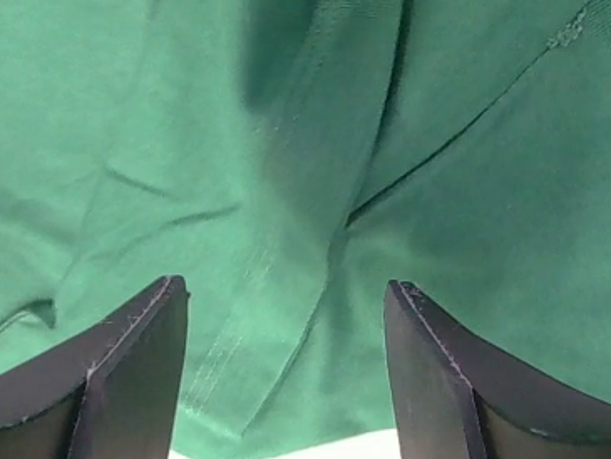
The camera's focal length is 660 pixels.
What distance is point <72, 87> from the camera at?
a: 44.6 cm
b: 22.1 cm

b

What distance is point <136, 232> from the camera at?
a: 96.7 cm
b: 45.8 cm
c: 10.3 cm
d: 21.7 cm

d

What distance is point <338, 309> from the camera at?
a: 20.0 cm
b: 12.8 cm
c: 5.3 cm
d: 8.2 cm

a

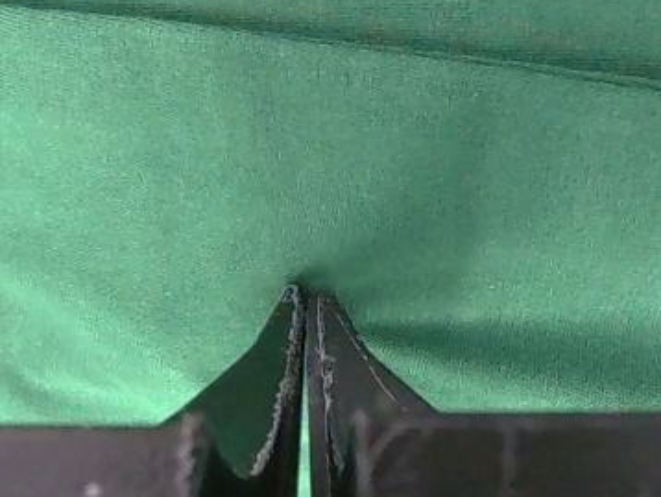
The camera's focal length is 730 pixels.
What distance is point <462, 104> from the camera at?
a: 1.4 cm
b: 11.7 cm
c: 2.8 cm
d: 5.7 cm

b

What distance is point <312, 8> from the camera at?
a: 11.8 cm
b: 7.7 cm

a

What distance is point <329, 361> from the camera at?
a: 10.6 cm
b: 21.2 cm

a

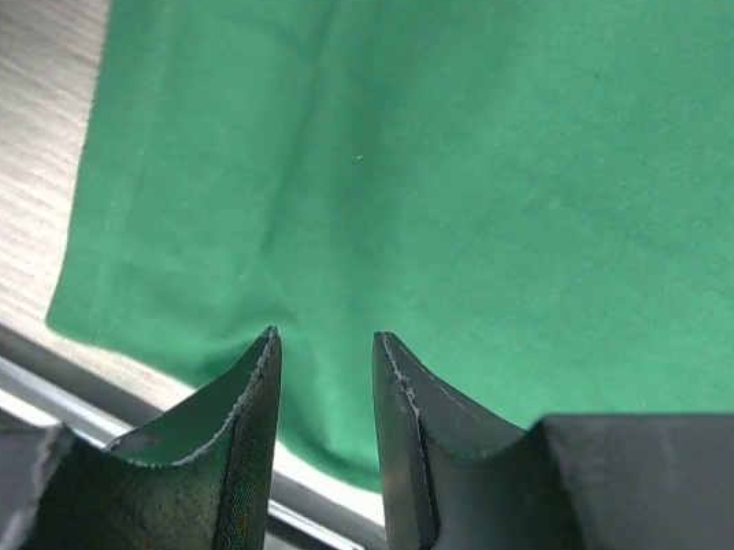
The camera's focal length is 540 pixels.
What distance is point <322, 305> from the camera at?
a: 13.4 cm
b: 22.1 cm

b

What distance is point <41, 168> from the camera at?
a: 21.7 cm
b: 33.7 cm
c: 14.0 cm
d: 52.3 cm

a

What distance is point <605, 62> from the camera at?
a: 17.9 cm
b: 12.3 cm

a

